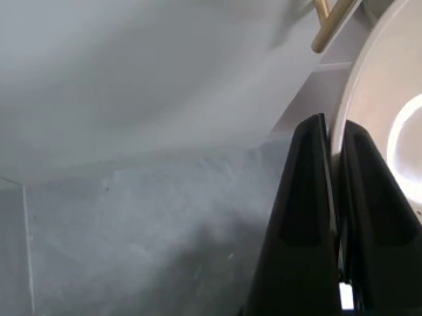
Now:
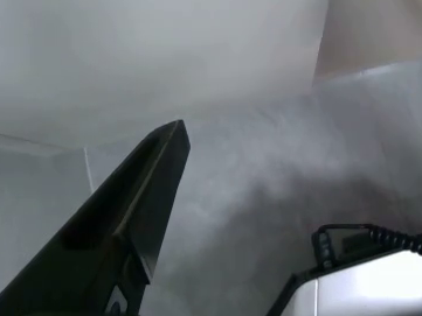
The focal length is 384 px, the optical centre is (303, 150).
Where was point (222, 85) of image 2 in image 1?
[195, 138]
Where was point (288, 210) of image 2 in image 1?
[228, 253]
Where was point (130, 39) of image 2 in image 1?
[153, 100]
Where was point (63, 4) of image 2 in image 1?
[128, 75]
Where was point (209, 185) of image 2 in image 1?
[154, 228]
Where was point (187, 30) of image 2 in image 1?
[197, 98]
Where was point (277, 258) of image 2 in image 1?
[215, 299]
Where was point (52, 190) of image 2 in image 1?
out of view
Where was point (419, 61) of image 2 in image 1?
hidden
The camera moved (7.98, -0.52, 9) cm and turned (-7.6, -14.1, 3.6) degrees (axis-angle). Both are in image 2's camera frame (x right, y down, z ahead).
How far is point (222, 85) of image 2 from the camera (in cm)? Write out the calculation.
Same point in image 1: (195, 138)
Lens distortion: small
With the camera's turn undone = (195, 138) rotated by (7.6, 14.1, -3.6) degrees = (290, 91)
Disparity in x = 290 - 222 = 68 px
Pixels from centre = 290 - 303 = -13 px
Depth = (focal length * move right - pixels from centre * move ahead) / disparity = (384 * 7.98 - (-13) * 9) / 68 = (3064.32 - (-117)) / 68 = 3181.32 / 68 = 46.8 cm
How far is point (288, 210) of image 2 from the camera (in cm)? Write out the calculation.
Same point in image 1: (228, 253)
Lens distortion: small
With the camera's turn undone = (228, 253) rotated by (7.6, 14.1, -3.6) degrees = (329, 200)
Disparity in x = 329 - 288 = 41 px
Pixels from centre = 329 - 303 = 26 px
Depth = (focal length * move right - pixels from centre * move ahead) / disparity = (384 * 7.98 - 26 * 9) / 41 = (3064.32 - 234) / 41 = 2830.32 / 41 = 69.0 cm
